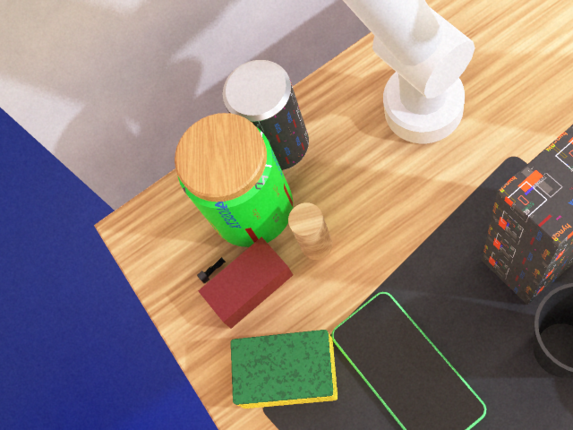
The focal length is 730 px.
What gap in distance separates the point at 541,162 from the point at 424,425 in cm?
26.5

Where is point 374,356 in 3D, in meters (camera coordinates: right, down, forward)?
(0.083, 0.134, 0.694)

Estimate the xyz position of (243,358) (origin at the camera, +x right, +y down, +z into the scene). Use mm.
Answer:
(-40, 134, 683)

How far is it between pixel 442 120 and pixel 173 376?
115.0 cm

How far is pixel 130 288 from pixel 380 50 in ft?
4.131

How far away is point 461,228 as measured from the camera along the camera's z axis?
731mm

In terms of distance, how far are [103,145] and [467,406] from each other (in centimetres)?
58.0

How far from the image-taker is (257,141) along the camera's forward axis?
0.650 m

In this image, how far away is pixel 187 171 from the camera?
0.652m

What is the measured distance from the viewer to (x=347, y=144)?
786mm

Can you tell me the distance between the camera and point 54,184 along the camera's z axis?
194.0 cm

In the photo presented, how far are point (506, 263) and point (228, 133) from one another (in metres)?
0.275

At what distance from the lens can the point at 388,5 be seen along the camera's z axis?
0.530 meters

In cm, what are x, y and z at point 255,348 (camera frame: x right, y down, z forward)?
(-2.9, 12.4, 68.5)

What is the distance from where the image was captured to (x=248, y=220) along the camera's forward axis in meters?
0.692

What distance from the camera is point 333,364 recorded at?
0.692 m

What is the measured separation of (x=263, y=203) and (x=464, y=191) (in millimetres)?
212

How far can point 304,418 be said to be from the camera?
69.3 cm
